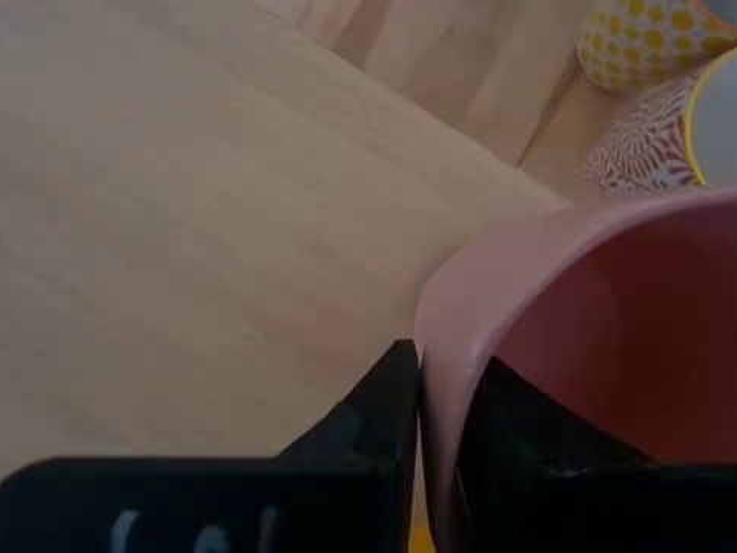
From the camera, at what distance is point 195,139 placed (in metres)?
0.16

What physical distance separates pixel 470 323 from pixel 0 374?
14.4 cm

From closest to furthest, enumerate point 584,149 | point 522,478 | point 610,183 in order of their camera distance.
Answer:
point 522,478
point 610,183
point 584,149

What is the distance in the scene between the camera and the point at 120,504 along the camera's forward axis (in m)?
0.04

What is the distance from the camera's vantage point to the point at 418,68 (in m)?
0.32

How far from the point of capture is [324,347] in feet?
0.54

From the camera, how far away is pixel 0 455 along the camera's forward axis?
5.93 inches

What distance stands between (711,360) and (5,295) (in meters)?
0.20

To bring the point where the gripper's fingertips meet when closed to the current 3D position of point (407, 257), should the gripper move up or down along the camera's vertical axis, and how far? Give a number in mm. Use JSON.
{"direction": "up", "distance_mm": 27}

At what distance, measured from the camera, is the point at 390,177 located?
0.557 feet

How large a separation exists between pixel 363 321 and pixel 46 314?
0.10 metres

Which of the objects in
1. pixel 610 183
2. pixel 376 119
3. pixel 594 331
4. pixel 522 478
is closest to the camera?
pixel 522 478

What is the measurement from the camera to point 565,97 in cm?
33.0

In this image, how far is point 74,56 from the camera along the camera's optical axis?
0.15m

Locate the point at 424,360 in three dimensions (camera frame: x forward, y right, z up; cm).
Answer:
(10.0, 1.1, -1.7)

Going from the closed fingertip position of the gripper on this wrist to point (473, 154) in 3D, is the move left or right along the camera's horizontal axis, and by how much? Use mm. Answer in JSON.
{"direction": "right", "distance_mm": 22}

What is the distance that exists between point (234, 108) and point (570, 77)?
0.26m

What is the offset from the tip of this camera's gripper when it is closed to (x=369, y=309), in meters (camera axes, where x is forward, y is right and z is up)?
(0.059, -0.015, 0.009)

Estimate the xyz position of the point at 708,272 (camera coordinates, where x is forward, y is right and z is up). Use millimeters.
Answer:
(117, 83, 1)

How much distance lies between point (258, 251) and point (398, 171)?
0.177 ft

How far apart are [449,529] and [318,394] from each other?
0.09 m

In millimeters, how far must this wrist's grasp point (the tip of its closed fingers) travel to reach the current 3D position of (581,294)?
60

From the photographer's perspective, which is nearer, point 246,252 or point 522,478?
point 522,478

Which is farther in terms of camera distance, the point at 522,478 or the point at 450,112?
the point at 450,112

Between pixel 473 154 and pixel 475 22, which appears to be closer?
pixel 473 154

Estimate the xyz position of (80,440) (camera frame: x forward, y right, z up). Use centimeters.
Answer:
(15.4, -8.7, -5.0)

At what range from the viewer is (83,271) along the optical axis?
0.15 meters
